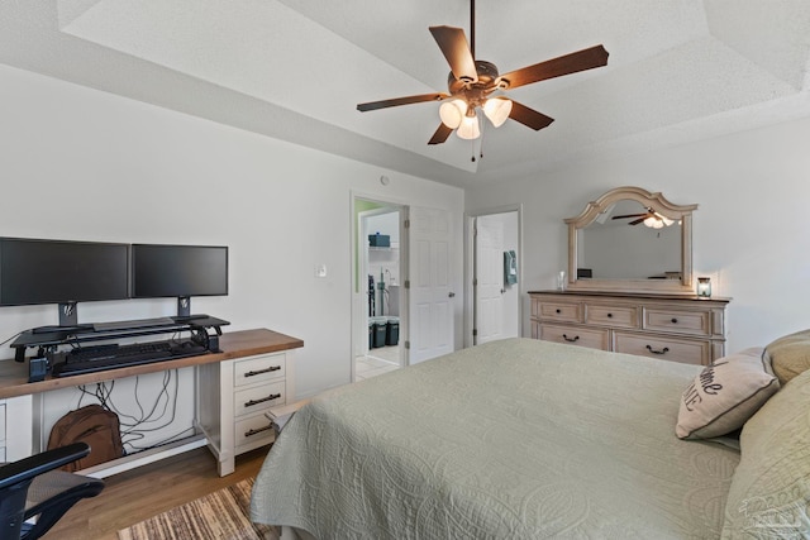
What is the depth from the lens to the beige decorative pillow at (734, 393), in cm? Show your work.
Edge pixels: (677, 437), (765, 349)
True size across the line of sight ≈ 36.7 cm
Size in the image = sqrt((765 - 677)^2 + (437 - 349)^2) = 124 px
Focal length ≈ 350 px
Depth = focal length * true size / size in the image = 350 * 36.7 / 124 = 103.6 cm
